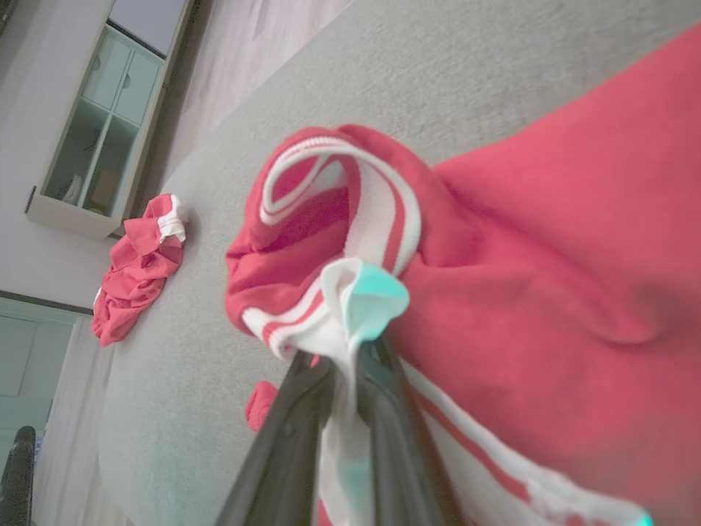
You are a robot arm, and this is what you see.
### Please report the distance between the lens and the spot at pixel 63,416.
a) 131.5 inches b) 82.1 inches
b) 82.1 inches

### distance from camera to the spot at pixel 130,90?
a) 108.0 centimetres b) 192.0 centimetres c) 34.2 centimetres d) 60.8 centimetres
b) 192.0 centimetres

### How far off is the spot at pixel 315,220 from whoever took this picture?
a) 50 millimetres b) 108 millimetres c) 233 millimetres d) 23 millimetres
b) 108 millimetres

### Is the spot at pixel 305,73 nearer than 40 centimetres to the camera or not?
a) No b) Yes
b) Yes

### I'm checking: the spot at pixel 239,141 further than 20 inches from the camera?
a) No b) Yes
a) No

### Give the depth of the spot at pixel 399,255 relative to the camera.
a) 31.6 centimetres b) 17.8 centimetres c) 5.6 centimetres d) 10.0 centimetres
d) 10.0 centimetres

